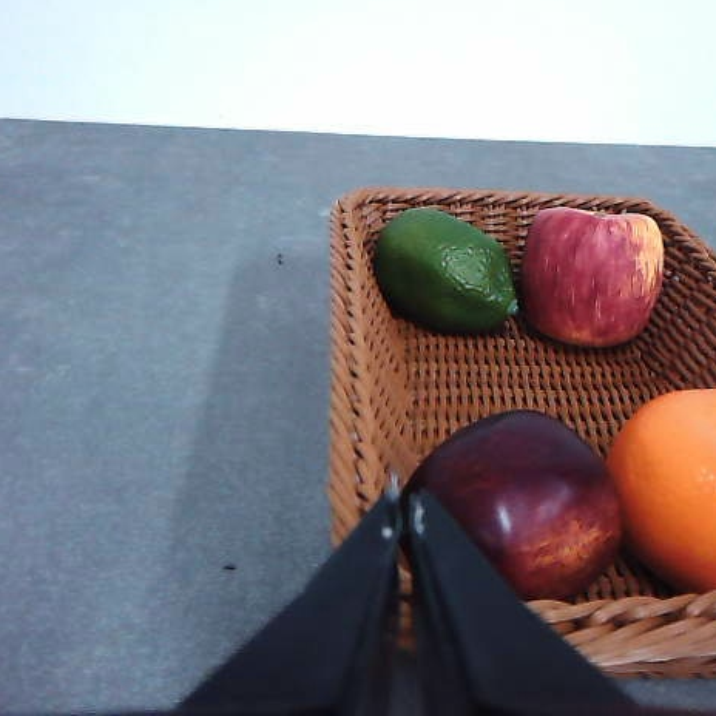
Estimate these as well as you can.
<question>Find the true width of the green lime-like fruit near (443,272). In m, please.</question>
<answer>It measures about 0.059m.</answer>
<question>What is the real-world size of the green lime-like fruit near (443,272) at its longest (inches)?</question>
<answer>3.3in or so.</answer>
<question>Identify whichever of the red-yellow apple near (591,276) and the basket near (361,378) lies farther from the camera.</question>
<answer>The red-yellow apple, by depth.</answer>
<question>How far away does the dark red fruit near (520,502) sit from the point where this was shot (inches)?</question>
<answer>Somewhere near 7.8in.</answer>
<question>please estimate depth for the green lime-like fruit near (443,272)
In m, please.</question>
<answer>0.349m.</answer>
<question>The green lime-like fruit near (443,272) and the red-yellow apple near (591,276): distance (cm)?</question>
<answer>roughly 7.2cm</answer>
